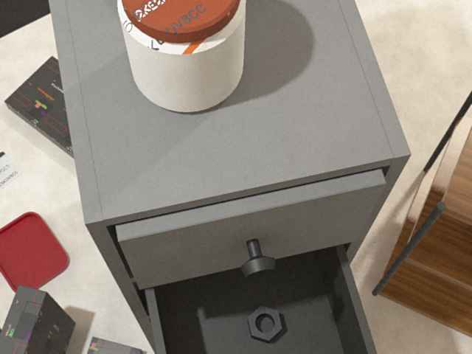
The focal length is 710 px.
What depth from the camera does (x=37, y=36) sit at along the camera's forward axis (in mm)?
1263

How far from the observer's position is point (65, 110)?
117.3cm

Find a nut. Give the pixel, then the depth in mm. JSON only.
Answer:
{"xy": [264, 313], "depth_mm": 741}

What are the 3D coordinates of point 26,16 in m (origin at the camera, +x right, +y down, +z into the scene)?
(-0.690, -0.529, 2.352)

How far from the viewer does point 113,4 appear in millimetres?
554

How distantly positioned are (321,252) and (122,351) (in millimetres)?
407

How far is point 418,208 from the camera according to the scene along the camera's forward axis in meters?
1.125

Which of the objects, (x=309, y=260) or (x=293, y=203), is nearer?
(x=293, y=203)

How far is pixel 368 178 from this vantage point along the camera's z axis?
1.684 feet

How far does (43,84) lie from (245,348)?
65.2 cm

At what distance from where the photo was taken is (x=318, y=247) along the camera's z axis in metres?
0.624

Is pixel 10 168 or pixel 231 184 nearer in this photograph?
pixel 231 184

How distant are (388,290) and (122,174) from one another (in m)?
0.675

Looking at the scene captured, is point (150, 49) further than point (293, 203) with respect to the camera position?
No

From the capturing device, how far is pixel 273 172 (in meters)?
0.498

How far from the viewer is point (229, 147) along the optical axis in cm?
50.6

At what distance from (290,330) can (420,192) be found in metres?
0.474

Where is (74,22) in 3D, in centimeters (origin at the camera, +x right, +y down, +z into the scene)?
(-12.4, -11.8, 54.7)
